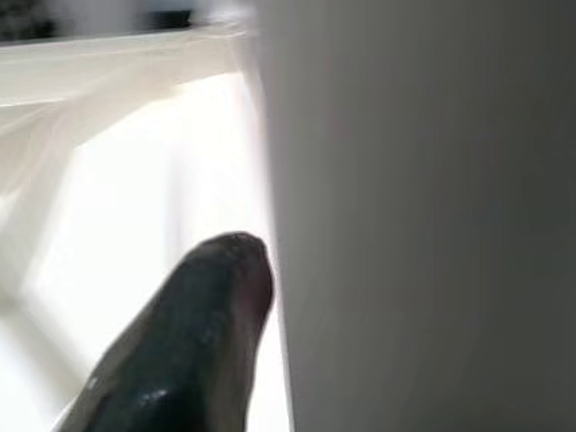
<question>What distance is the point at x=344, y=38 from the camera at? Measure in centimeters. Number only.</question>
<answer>5.1</answer>
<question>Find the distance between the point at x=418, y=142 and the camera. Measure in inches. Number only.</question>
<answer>2.1</answer>
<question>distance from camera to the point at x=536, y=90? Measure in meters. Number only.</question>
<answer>0.048</answer>
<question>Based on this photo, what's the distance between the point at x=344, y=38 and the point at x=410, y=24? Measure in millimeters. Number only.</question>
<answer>7</answer>
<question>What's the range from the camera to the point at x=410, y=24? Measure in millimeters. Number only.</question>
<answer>48</answer>
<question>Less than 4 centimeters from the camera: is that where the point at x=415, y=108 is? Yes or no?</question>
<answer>no</answer>
